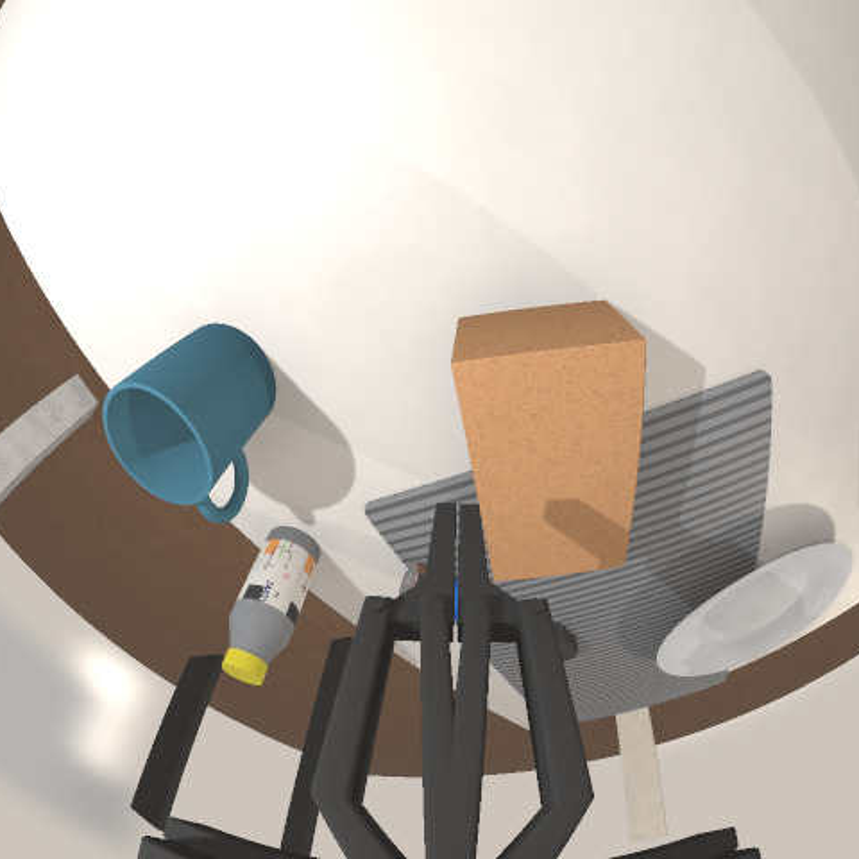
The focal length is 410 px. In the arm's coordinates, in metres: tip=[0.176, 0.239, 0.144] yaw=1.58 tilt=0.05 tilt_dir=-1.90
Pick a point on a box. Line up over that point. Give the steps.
Box: pixel (552, 433)
Spot straight below the gripper: (467, 379)
Gap right in the image ≈ 0.037 m
Gap up in the image ≈ 0.006 m (as if seen from straight overhead; perspective puts the point's pixel below the landing spot)
Image right, in the arm's axes = (cos(yaw), sin(yaw)) = (cos(1.58), sin(1.58)) = (-0.009, 1.000)
Image up, in the arm's axes = (-sin(yaw), cos(yaw)) = (-1.000, -0.009)
Move = gap right × image right + gap up × image up = 0.037 × (-0.009, 1.000) + 0.006 × (-1.000, -0.009) = (-0.006, 0.037) m
New position = tip + move = (0.176, 0.239) + (-0.006, 0.037) = (0.170, 0.276) m
Length of the move = √((-0.006)² + 0.037²) = 0.037 m
Lined up already (within 0.02 m)? 0.037 ≥ 0.02, so no
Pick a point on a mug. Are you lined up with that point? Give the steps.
Mug: pixel (210, 399)
Spot straight below the gripper: (467, 379)
Gap right in the image ≈ -0.122 m
Gap up in the image ≈ 0.017 m (as if seen from straight overhead; perspective puts the point's pixel below the landing spot)
Image right, in the arm's axes = (cos(yaw), sin(yaw)) = (cos(1.58), sin(1.58)) = (-0.009, 1.000)
Image up, in the arm's axes = (-sin(yaw), cos(yaw)) = (-1.000, -0.009)
Move = gap right × image right + gap up × image up = -0.122 × (-0.009, 1.000) + 0.017 × (-1.000, -0.009) = (-0.016, -0.122) m
New position = tip + move = (0.176, 0.239) + (-0.016, -0.122) = (0.160, 0.117) m
Length of the move = √((-0.016)² + (-0.122)²) = 0.123 m
Lined up (within 0.02 m)? 0.123 ≥ 0.02, so no
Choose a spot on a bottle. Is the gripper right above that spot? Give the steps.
Bottle: pixel (271, 602)
Spot straight below the gripper: (467, 379)
Gap right in the image ≈ -0.129 m
Gap up in the image ≈ -0.135 m
Image right, in the arm's axes = (cos(yaw), sin(yaw)) = (cos(1.58), sin(1.58)) = (-0.009, 1.000)
Image up, in the arm's axes = (-sin(yaw), cos(yaw)) = (-1.000, -0.009)
Move = gap right × image right + gap up × image up = -0.129 × (-0.009, 1.000) + (-0.135) × (-1.000, -0.009) = (0.136, -0.128) m
New position = tip + move = (0.176, 0.239) + (0.136, -0.128) = (0.312, 0.111) m
Length of the move = √(0.136² + (-0.128)²) = 0.187 m
Lined up (within 0.02 m)? 0.187 ≥ 0.02, so no
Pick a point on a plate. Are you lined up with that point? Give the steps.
Plate: pixel (757, 612)
Spot straight below the gripper: (467, 379)
Gap right in the image ≈ 0.345 m
Gap up in the image ≈ -0.267 m
Image right, in the arm's axes = (cos(yaw), sin(yaw)) = (cos(1.58), sin(1.58)) = (-0.009, 1.000)
Image up, in the arm's axes = (-sin(yaw), cos(yaw)) = (-1.000, -0.009)
Move = gap right × image right + gap up × image up = 0.345 × (-0.009, 1.000) + (-0.267) × (-1.000, -0.009) = (0.264, 0.347) m
New position = tip + move = (0.176, 0.239) + (0.264, 0.347) = (0.440, 0.586) m
Length of the move = √(0.264² + 0.347²) = 0.436 m
Lined up (within 0.02 m)? 0.436 ≥ 0.02, so no
